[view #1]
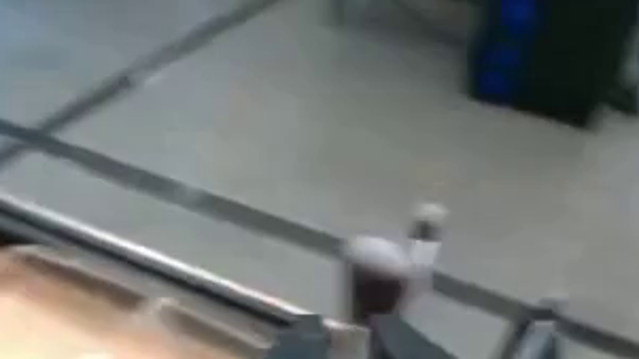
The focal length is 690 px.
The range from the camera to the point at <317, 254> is 170 cm.
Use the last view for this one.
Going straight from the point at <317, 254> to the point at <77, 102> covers 99 cm.
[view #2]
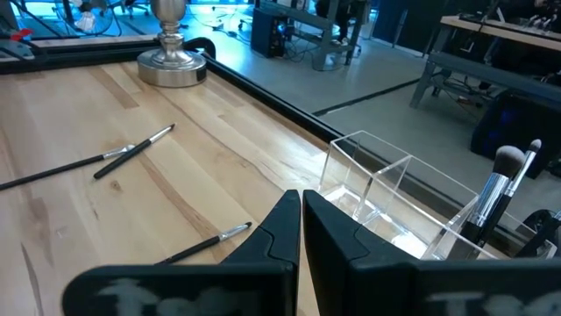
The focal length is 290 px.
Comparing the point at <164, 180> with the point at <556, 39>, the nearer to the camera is the point at <164, 180>.
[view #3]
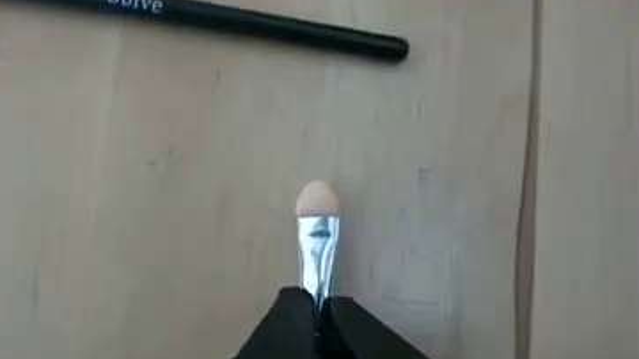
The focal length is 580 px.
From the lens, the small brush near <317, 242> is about 11 cm away.
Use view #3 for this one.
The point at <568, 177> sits 12 cm from the camera.
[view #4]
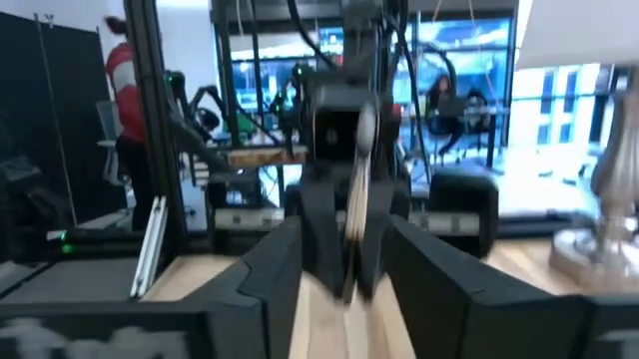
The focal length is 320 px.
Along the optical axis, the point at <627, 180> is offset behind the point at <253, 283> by 33 cm.
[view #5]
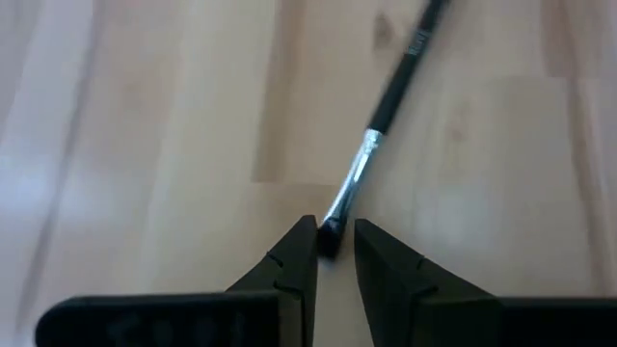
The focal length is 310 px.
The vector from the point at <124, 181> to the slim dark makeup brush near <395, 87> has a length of 12 cm.
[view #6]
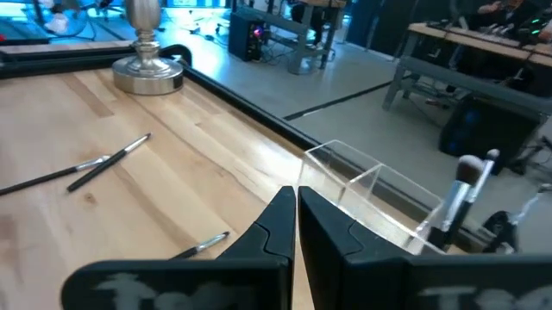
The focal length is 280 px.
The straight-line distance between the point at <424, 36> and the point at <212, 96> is 267 cm.
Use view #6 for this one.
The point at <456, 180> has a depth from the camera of 25 cm.
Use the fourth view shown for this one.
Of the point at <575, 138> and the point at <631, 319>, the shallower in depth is the point at <631, 319>.
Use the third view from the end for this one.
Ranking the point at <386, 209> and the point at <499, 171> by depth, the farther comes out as the point at <499, 171>.
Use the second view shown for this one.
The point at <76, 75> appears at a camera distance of 51 cm.
